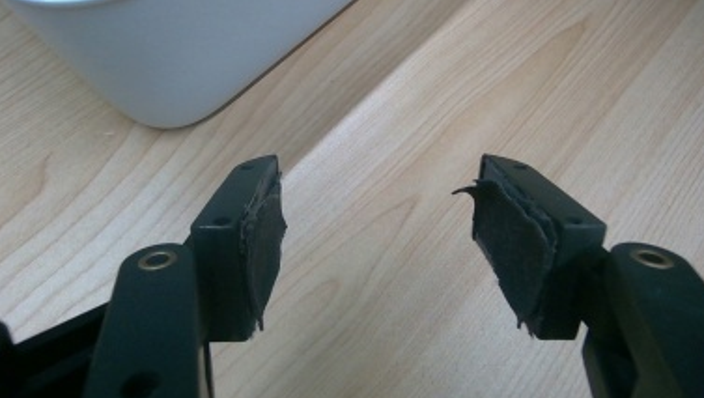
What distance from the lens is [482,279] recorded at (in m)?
0.165

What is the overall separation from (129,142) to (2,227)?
60 millimetres

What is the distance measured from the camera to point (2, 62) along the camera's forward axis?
0.648 ft

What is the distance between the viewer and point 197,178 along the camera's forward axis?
0.177 m

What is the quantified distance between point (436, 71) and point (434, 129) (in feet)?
0.111

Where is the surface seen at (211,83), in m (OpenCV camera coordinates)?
(-0.058, -0.048, 0.167)

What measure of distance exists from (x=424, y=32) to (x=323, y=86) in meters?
0.063

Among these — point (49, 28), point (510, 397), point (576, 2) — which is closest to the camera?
point (49, 28)

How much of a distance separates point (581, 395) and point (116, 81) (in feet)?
0.676

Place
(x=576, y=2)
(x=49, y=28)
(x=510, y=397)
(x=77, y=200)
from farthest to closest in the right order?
(x=576, y=2) > (x=77, y=200) > (x=510, y=397) > (x=49, y=28)

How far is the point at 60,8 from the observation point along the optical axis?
11.0 centimetres

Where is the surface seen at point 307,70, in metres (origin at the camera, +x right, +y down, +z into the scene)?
(-0.022, -0.064, 0.200)

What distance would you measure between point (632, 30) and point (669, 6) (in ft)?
0.104

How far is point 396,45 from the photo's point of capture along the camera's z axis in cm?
20.7

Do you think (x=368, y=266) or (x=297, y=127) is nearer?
(x=368, y=266)

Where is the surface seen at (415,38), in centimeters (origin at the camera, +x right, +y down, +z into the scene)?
(3.3, -8.4, 20.9)

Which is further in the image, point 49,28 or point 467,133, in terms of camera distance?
point 467,133

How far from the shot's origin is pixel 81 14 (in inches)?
4.45

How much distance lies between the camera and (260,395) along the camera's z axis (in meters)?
0.147

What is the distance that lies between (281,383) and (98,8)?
0.134 meters

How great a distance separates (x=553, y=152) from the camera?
18.7 centimetres

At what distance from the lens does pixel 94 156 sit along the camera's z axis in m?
0.180

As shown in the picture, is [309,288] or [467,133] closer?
[309,288]
